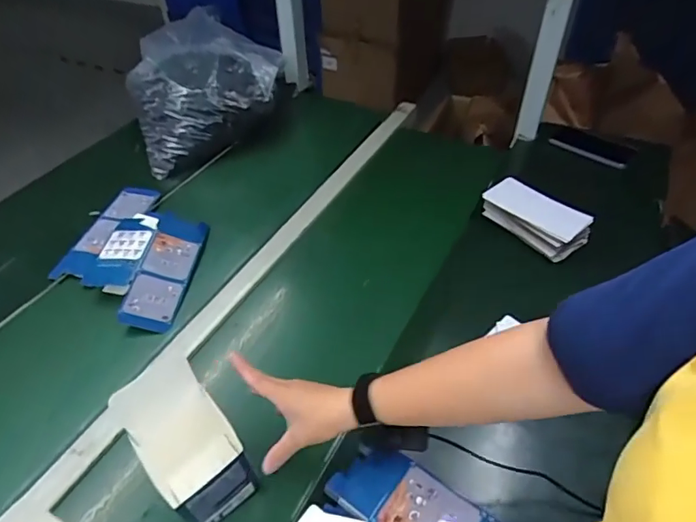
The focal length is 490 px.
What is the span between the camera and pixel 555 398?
39.5cm

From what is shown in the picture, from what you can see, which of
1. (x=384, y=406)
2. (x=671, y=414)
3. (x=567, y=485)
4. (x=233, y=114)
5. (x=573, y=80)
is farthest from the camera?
(x=573, y=80)

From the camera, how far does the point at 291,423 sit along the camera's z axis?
0.489 m

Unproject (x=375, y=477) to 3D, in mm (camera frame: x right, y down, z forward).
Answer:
(28, 228, 514)

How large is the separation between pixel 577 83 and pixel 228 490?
4.041 ft

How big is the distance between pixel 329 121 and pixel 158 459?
83.0 cm

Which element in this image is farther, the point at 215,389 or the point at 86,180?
the point at 86,180

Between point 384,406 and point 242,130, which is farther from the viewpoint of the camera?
point 242,130

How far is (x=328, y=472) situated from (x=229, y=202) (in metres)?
0.667

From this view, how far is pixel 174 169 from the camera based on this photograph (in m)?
0.949

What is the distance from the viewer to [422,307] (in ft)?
2.547

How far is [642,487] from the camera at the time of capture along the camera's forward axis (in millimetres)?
242

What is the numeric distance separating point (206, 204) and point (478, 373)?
0.753 meters

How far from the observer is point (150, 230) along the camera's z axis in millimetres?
795

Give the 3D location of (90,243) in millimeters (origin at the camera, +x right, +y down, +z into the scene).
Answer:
(-441, -30, 819)

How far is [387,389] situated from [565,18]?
0.780 m

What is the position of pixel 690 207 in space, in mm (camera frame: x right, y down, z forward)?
(873, -138, 1259)

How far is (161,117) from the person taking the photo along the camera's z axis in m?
0.935

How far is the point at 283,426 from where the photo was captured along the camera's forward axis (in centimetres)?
49.2

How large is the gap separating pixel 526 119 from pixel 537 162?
0.355 ft

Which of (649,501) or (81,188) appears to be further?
(81,188)

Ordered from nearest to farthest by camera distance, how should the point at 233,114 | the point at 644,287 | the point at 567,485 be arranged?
1. the point at 644,287
2. the point at 567,485
3. the point at 233,114

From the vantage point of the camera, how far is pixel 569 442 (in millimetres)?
545
